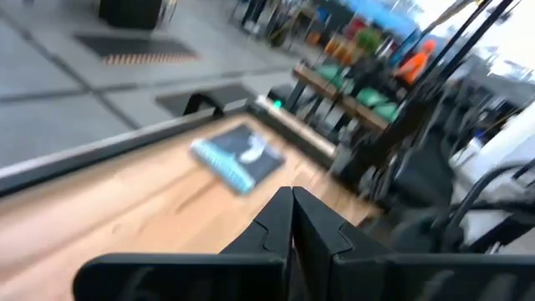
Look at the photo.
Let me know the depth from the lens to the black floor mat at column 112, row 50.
268.6cm

